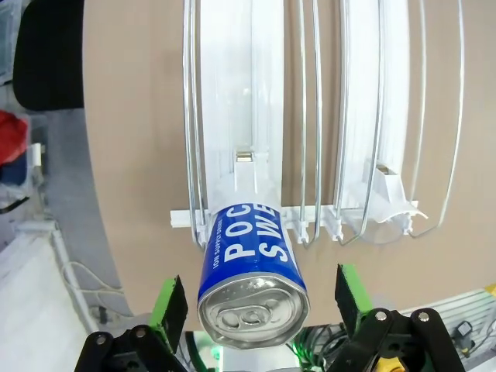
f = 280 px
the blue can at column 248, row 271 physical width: 4.5 centimeters
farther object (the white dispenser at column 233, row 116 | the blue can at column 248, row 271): the white dispenser
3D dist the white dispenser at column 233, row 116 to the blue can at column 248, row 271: 13.7 centimeters
